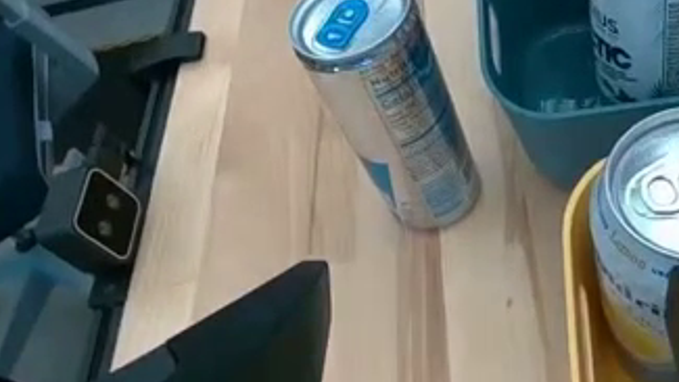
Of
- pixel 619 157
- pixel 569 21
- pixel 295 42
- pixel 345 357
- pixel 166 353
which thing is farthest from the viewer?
pixel 569 21

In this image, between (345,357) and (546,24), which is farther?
(546,24)

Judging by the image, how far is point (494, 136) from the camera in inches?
14.83

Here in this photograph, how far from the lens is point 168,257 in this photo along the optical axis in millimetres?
416

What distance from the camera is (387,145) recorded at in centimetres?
29.4

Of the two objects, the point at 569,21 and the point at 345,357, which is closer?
the point at 345,357

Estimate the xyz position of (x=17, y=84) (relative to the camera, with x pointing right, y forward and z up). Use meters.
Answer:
(-0.508, 1.154, 0.172)

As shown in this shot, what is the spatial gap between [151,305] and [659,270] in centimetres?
29.4

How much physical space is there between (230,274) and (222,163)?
0.270 feet

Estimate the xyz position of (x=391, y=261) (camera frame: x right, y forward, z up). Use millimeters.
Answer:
(28, 358, -37)

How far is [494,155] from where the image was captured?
370 millimetres

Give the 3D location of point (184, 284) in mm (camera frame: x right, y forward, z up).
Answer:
(-85, 400, -53)

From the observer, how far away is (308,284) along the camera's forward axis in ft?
0.31

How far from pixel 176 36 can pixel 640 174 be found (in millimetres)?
401

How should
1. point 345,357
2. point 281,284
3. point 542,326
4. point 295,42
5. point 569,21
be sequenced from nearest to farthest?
1. point 281,284
2. point 295,42
3. point 542,326
4. point 345,357
5. point 569,21

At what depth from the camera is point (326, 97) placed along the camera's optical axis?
281 mm

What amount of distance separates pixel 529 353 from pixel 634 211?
131mm

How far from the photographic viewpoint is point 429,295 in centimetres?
33.9

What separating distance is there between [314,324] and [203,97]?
407 mm

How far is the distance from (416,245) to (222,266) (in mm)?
114

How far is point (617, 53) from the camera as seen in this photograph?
266 millimetres

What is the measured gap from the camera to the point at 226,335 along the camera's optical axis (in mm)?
80

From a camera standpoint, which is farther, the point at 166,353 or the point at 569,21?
the point at 569,21
